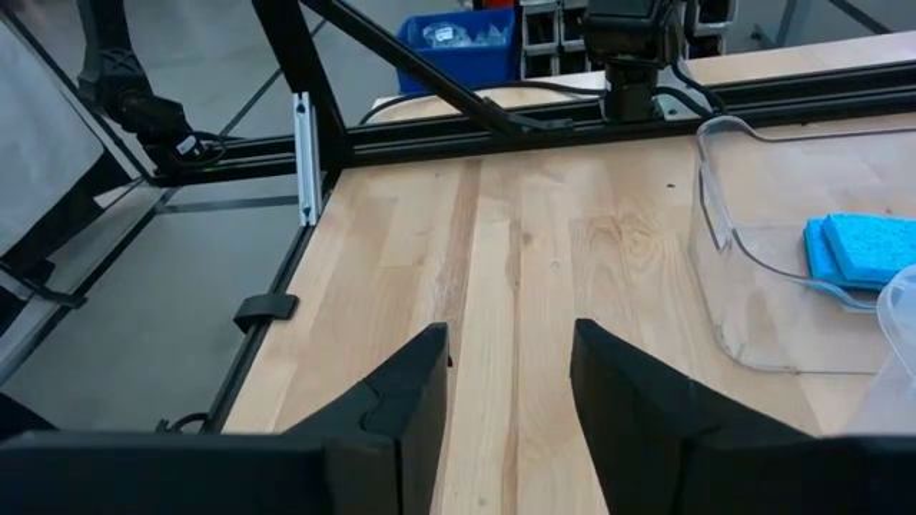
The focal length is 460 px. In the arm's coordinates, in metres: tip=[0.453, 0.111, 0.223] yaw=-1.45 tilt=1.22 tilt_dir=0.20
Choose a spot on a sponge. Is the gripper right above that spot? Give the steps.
Sponge: at (873, 241)
Going straight down, the gripper lands: below the image
Gap right in the image ≈ 0.258 m
Gap up in the image ≈ 0.193 m
Image right, in the arm's axes = (cos(yaw), sin(yaw)) = (cos(-1.45), sin(-1.45)) = (0.121, -0.993)
Image up, in the arm's axes = (-sin(yaw), cos(yaw)) = (0.993, 0.121)
Move = gap right · image right + gap up · image up = 0.258 · (0.121, -0.993) + 0.193 · (0.993, 0.121) = (0.223, -0.233) m
Target = tip + move = (0.453, 0.111) + (0.223, -0.233) = (0.676, -0.122) m
Distance to move = √(0.223² + (-0.233)²) = 0.323 m
Lined up (within 0.02 m)? 0.323 ≥ 0.02, so no
